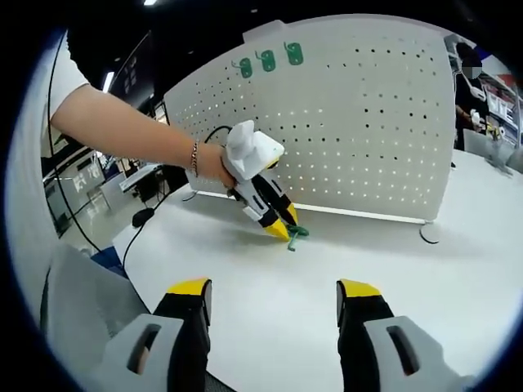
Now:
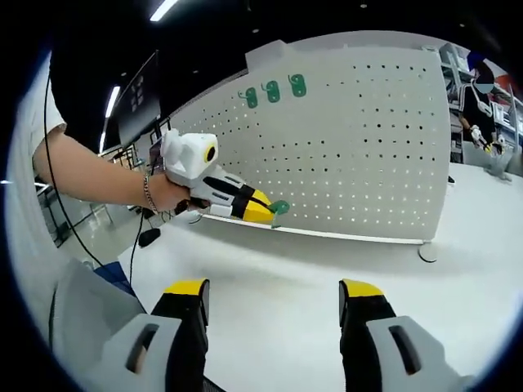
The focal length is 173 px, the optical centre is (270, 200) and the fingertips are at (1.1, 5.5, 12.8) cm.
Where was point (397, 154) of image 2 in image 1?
[400, 127]
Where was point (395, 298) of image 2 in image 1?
[395, 281]
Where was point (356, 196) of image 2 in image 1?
[356, 168]
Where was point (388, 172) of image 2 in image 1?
[390, 145]
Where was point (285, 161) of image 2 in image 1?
[281, 130]
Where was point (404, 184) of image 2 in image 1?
[407, 159]
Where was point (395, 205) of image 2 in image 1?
[397, 180]
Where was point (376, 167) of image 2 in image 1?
[377, 138]
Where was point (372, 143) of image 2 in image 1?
[373, 113]
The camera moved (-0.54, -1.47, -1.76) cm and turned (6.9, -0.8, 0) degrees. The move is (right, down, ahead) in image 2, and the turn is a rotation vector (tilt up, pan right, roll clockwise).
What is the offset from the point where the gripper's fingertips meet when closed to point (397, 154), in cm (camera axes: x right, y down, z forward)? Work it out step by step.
Same point in image 1: (400, 127)
Lens distortion: too large to triangulate
Depth ≈ 22.5 cm
Right of the camera ≈ 21.1 cm
Down from the camera ≈ -7.7 cm
Offset = (right, down, depth) - fingertips = (21.1, -7.7, 22.5) - (1.1, 5.5, 12.8) = (20.0, -13.2, 9.7) cm
Would the fingertips close on that exact spot? no
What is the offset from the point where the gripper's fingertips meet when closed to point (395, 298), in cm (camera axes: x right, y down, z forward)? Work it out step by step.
Same point in image 1: (395, 281)
Lens distortion: too large to triangulate
Depth ≈ 18.2 cm
Right of the camera ≈ 19.0 cm
Down from the camera ≈ 15.0 cm
Offset = (right, down, depth) - fingertips = (19.0, 15.0, 18.2) - (1.1, 5.5, 12.8) = (17.9, 9.5, 5.4) cm
Would the fingertips close on that exact spot? no
